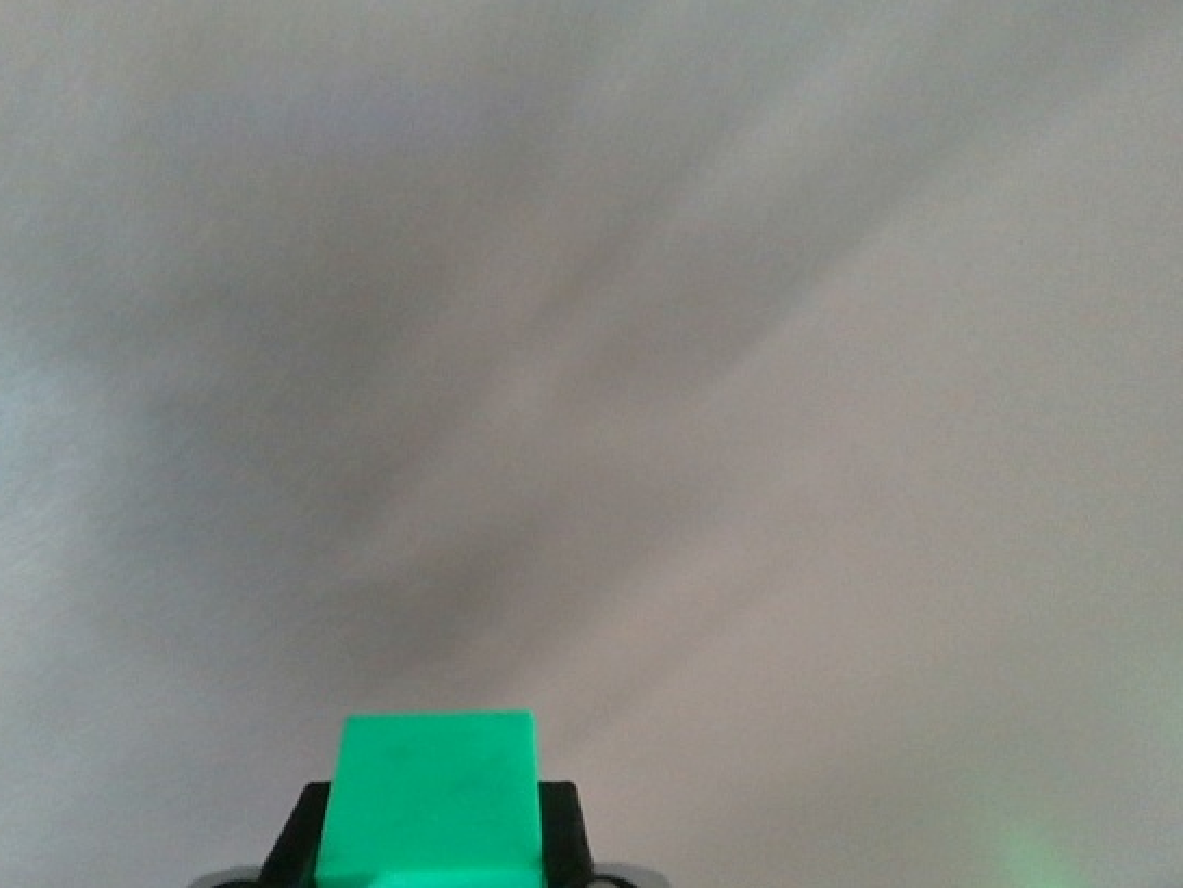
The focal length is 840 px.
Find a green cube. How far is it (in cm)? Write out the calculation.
Position in the image: (430, 867)
Endpoints: (318, 860), (539, 853)
Apparent size = √((539 - 318)² + (860 - 853)²) = 221 px
True size ≈ 3.4 cm
Depth = focal length × true size / apparent size = 840 × 3.4 / 221 = 12.9 cm
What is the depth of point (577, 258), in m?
0.200
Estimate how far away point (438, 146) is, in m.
0.181
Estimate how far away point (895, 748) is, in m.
0.334
